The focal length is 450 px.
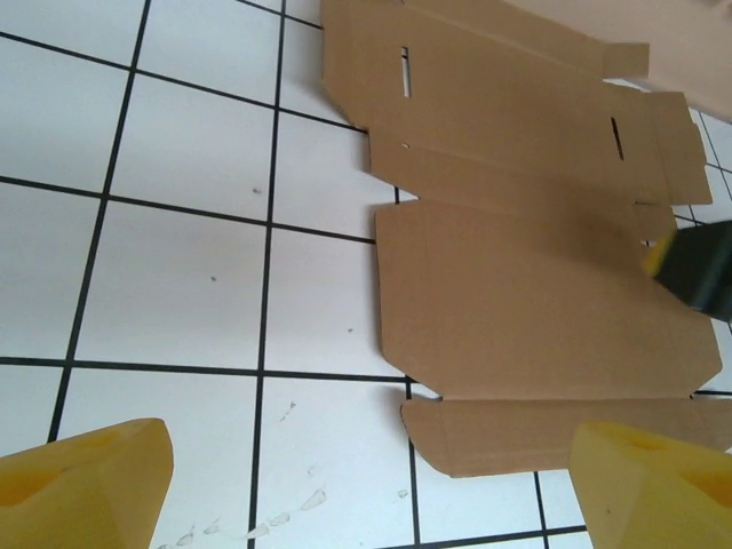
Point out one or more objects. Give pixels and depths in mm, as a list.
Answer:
- paper box (526,287): 381 mm

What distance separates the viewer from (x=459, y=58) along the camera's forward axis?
45.1 cm

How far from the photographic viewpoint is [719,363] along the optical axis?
0.447 meters

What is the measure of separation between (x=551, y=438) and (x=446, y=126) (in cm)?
27.6

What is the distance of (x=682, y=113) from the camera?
542 mm

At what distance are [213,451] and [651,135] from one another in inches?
22.91

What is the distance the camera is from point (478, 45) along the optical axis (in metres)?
0.469

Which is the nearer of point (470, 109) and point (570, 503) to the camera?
point (570, 503)

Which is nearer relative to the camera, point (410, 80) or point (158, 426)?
point (158, 426)

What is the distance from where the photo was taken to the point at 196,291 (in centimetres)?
27.1

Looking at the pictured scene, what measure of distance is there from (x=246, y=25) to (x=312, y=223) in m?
0.178

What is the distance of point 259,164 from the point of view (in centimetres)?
31.9

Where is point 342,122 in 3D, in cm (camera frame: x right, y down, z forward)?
(-1.7, -12.4, 36.4)

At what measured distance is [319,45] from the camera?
15.12 inches

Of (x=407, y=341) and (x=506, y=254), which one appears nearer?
(x=407, y=341)

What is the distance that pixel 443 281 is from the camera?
34.7 cm

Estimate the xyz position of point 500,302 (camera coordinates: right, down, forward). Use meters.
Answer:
(0.110, 0.020, 0.363)

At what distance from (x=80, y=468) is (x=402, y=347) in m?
0.254
